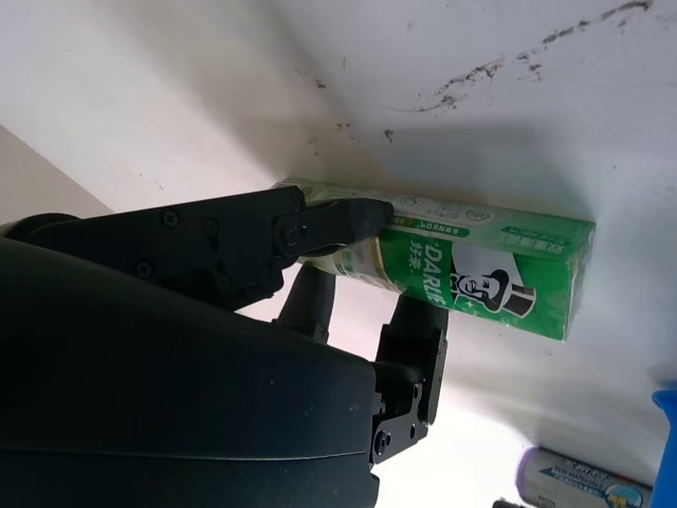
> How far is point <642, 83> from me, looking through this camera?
0.088 m.
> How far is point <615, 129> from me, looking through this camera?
0.099 m.
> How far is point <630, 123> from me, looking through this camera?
0.096 m.
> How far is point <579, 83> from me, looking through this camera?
0.094 m.
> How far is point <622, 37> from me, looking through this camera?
0.083 m.
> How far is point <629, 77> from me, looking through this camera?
0.088 m.
